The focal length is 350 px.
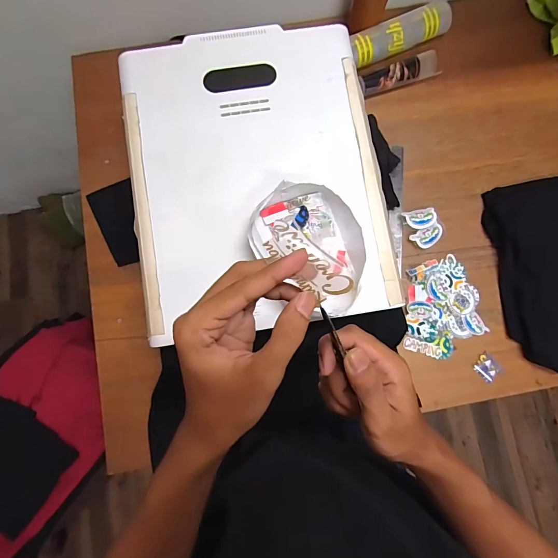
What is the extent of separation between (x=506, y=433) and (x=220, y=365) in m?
1.64

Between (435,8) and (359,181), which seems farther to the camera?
(435,8)

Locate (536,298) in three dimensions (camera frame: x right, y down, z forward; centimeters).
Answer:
(48.9, 3.7, 65.9)

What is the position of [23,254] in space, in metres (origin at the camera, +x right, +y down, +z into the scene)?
(-1.104, -0.104, 1.501)

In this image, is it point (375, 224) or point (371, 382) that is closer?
point (371, 382)

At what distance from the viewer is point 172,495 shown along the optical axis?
25.2 centimetres

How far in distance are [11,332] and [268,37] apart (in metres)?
1.52

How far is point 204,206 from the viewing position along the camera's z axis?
547 millimetres

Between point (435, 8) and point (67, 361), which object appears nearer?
point (435, 8)

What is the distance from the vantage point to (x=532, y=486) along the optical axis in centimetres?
142.6

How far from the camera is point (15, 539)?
771 millimetres

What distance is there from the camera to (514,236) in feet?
2.28

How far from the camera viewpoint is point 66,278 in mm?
1466

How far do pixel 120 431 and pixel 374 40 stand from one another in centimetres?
95.3

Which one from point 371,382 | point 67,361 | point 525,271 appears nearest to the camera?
point 371,382

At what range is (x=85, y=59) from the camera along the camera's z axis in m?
0.79

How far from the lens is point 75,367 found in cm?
84.1

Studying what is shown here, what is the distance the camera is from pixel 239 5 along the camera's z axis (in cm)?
112.0

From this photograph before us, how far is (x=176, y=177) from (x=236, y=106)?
16.0cm

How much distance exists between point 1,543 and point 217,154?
94.4 centimetres

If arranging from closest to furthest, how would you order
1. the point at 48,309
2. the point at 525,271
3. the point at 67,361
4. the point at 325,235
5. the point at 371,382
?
the point at 371,382
the point at 325,235
the point at 525,271
the point at 67,361
the point at 48,309

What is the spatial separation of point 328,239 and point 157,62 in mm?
417

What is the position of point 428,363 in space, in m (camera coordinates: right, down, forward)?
(0.296, 0.168, 0.689)
